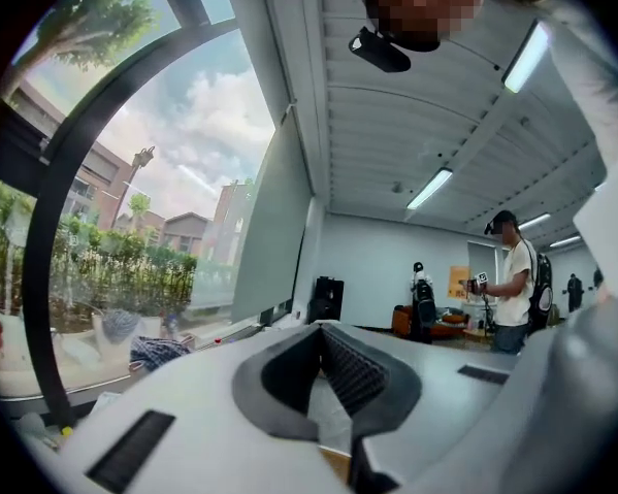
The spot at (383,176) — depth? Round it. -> Roughly 2.5 m.
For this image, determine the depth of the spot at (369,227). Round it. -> Depth: 3.7 m.
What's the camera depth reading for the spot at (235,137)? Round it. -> That's 0.7 m.
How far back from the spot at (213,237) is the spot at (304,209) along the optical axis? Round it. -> Roughly 1.8 m.
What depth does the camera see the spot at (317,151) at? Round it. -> Its depth is about 1.9 m.
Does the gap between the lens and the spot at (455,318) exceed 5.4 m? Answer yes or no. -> No.
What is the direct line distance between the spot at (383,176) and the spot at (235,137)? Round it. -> The distance is about 2.5 m.
